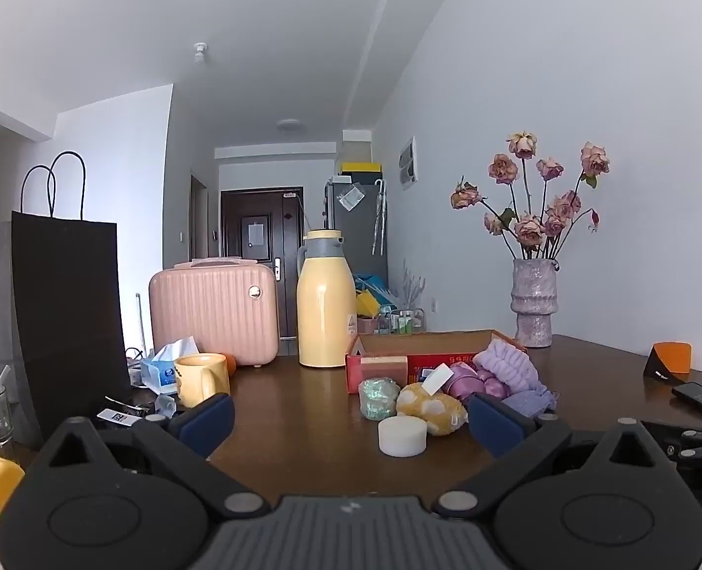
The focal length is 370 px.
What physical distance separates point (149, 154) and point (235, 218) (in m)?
2.313

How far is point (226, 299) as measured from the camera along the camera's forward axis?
0.791 m

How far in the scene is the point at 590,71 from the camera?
0.781m

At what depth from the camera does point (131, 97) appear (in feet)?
8.664

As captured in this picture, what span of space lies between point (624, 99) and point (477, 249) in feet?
3.543

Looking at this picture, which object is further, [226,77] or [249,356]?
[226,77]

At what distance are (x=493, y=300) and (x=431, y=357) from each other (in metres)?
1.083

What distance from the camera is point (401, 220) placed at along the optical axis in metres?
3.015

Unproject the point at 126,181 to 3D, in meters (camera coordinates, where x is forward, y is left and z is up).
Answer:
(2.676, 1.941, 0.921)

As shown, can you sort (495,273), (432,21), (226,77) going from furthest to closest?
(226,77), (432,21), (495,273)

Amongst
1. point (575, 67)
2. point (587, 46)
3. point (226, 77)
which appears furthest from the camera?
point (226, 77)

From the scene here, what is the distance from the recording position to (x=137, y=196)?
8.854 feet

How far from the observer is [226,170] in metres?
4.946

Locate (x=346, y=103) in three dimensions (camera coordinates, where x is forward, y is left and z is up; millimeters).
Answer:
(3533, 46, 1910)

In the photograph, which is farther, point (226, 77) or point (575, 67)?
point (226, 77)

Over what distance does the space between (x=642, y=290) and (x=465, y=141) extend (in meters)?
1.271

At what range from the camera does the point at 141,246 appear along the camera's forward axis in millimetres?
2719

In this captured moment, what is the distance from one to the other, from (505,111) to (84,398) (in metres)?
1.637

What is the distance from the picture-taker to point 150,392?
24.27 inches

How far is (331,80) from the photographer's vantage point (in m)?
2.987

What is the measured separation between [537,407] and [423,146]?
226.1 cm

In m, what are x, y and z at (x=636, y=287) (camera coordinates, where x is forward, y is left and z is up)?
(0.739, -0.739, 0.004)
